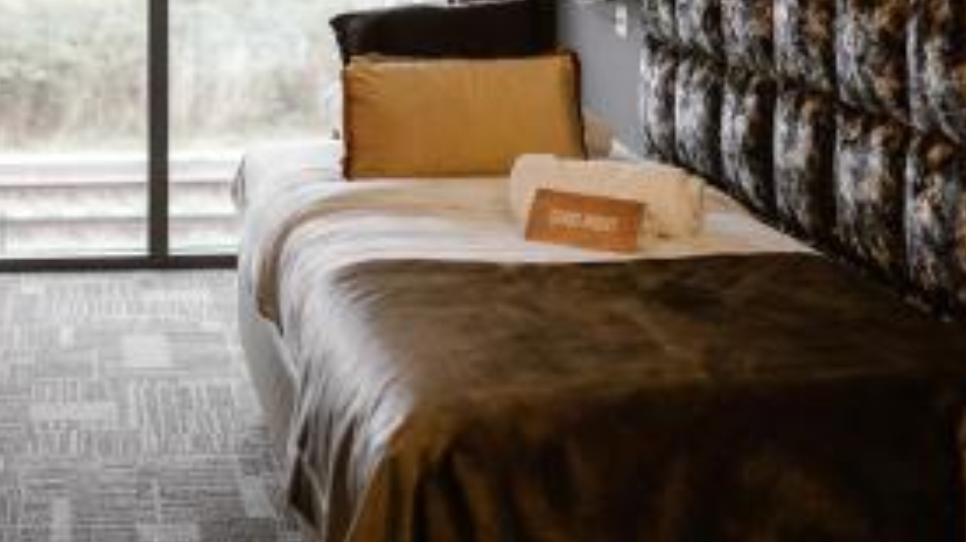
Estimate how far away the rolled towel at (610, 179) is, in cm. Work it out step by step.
Edges: (508, 185), (704, 204)
Physical size ≈ 38.8 cm
Size in the image = √((704 − 508)² + (204 − 185)²) = 197 px
Focal length ≈ 2110 px
Distance from the camera = focal length × physical size / size in the image = 2110 × 38.8 / 197 = 415.6 cm
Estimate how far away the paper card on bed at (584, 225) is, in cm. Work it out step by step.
Edges: (526, 215), (643, 230)
Physical size ≈ 23.0 cm
Size in the image = √((643 − 526)² + (230 − 215)²) = 118 px
Distance from the camera = focal length × physical size / size in the image = 2110 × 23.0 / 118 = 411.3 cm
